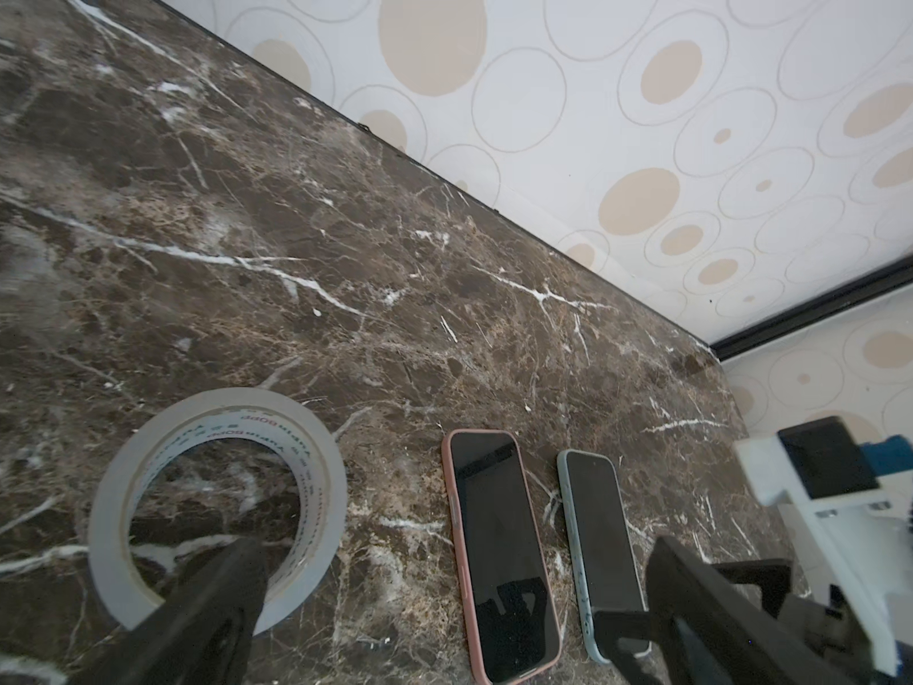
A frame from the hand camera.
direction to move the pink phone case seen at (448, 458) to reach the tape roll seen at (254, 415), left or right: left
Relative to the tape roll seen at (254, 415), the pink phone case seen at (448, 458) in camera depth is farther.
